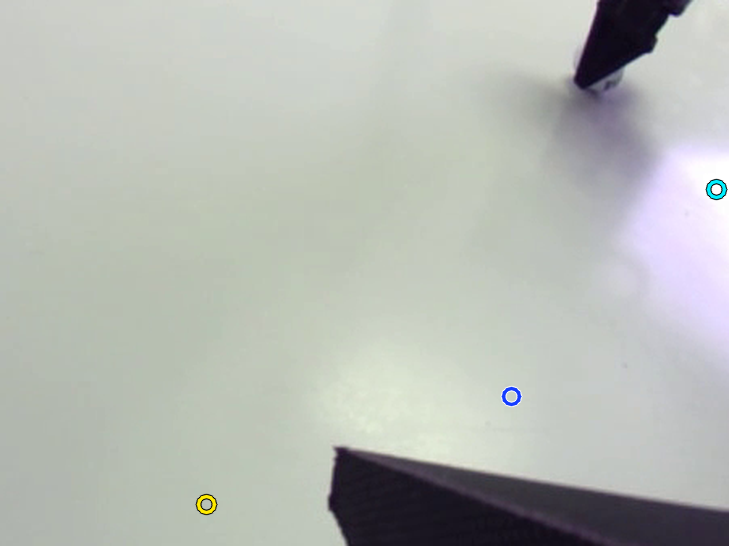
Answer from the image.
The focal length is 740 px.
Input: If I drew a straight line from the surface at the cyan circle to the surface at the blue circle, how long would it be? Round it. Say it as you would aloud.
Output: Eleven inches
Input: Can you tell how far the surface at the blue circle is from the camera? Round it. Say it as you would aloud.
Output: Thirteen inches
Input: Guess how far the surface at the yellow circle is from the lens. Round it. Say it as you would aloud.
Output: Ten inches
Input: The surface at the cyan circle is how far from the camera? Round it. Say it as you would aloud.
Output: Twenty inches
